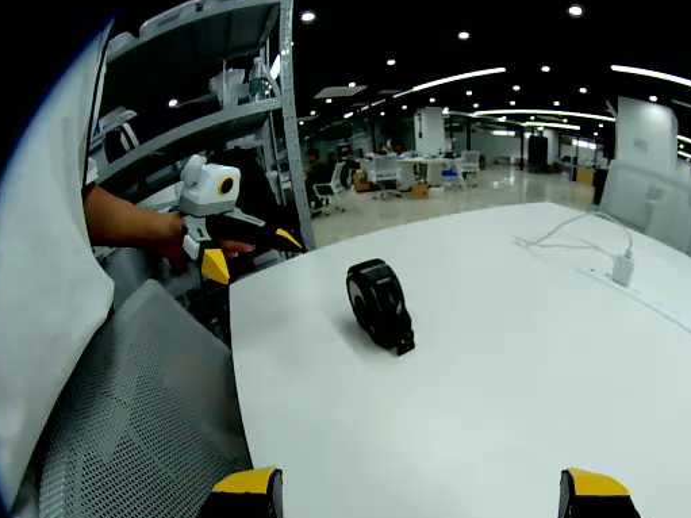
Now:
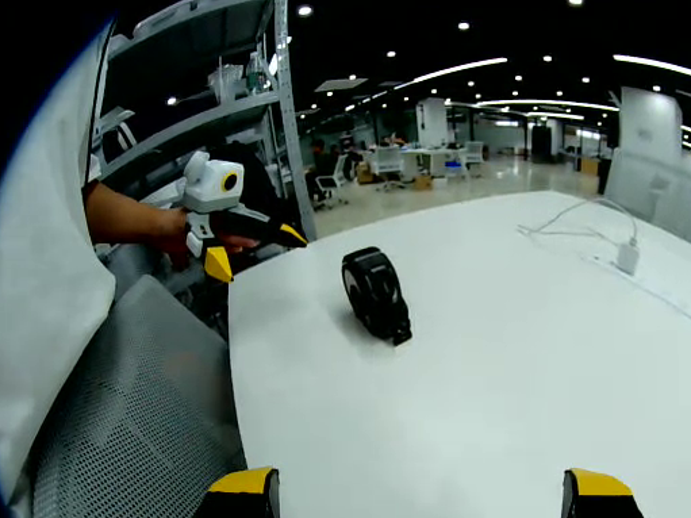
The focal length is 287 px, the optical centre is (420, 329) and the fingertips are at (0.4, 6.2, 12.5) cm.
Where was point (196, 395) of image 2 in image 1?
[198, 399]
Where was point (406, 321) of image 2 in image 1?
[410, 332]
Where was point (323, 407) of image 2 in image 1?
[328, 413]
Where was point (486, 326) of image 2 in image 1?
[485, 336]
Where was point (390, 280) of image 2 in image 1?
[395, 292]
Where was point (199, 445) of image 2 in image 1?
[200, 449]
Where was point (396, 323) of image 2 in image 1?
[400, 334]
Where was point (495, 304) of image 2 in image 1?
[494, 315]
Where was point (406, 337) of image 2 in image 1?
[409, 347]
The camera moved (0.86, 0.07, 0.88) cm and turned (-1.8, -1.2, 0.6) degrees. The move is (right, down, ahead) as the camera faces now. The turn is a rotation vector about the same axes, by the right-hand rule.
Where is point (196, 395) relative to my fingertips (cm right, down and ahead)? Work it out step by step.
Match in image 1: (198, 399)
Lens distortion: too large to triangulate
Estimated depth ≈ 22.4 cm
Right of the camera ≈ -23.0 cm
Down from the camera ≈ 6.8 cm
From the fingertips = (right, down, depth) − fingertips = (-23.0, 6.8, 22.4) − (0.4, 6.2, 12.5) = (-23.4, 0.6, 9.9) cm
Is that point where the fingertips would close? no
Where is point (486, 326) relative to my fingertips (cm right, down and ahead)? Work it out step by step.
Match in image 1: (485, 336)
Lens distortion: small
Corrected for the turn = (485, 336) rotated by (1.8, 1.2, -0.6) degrees = (491, 326)
Shift in x = 491 − 486 = 5 px, too small to triangulate
Estimated depth ≈ 30.3 cm
Right of the camera = (x − centre x) × depth / focal length = (486 − 420) × 30.3 / 287 = 7.0 cm
Down from the camera = (y − centre y) × depth / focal length = (326 − 329) × 30.3 / 287 = -0.3 cm
From the fingertips = (right, down, depth) − fingertips = (7.0, -0.3, 30.3) − (0.4, 6.2, 12.5) = (6.6, -6.5, 17.8) cm
Is that point where the fingertips would close? no
